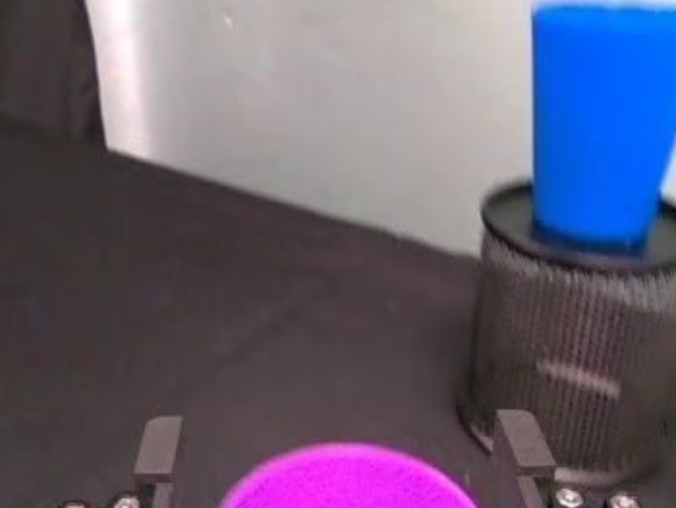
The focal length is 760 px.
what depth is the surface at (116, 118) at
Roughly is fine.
1.06 m.
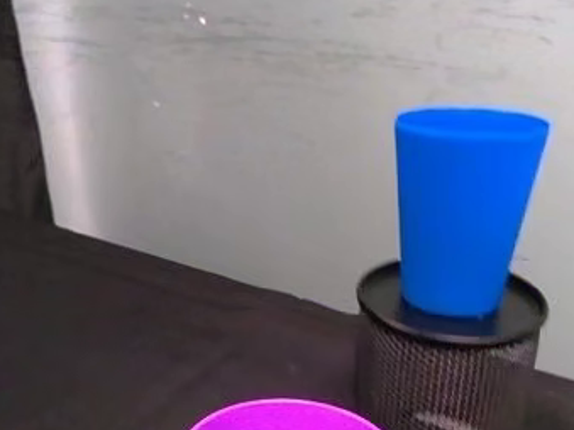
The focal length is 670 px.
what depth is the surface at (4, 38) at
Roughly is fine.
0.91 m.
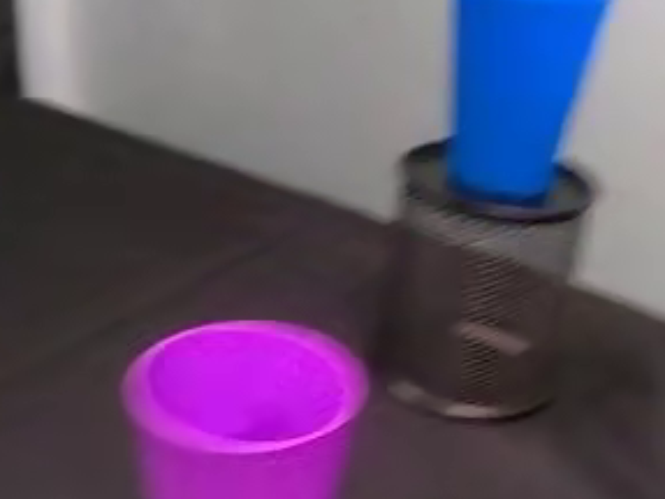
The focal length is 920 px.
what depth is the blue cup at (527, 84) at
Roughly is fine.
0.35 m.
